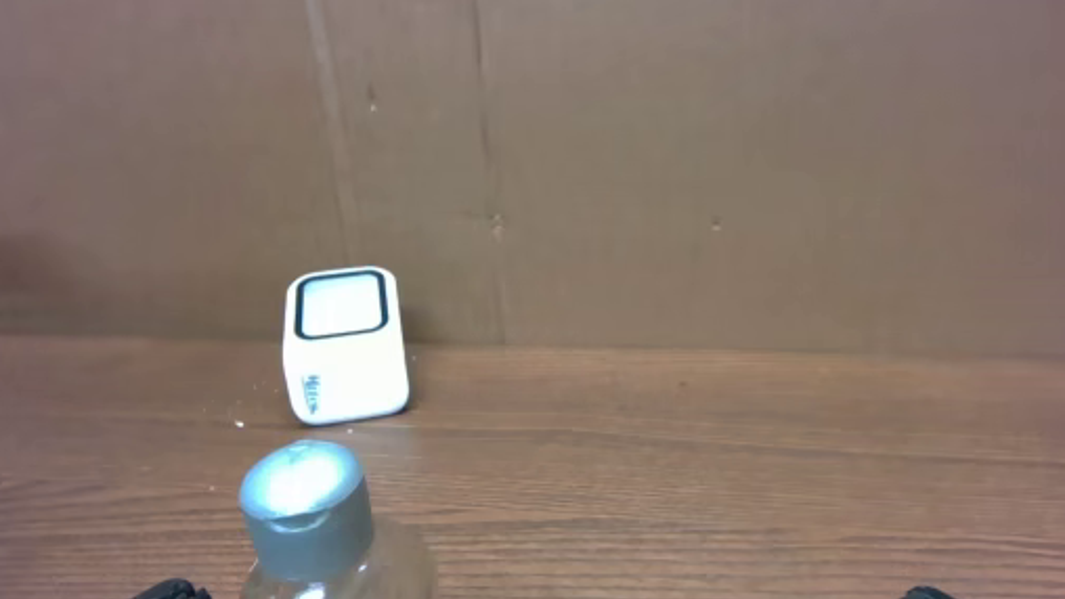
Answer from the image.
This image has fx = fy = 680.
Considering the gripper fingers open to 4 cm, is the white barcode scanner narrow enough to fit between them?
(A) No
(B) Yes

A

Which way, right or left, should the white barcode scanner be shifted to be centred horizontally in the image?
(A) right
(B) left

A

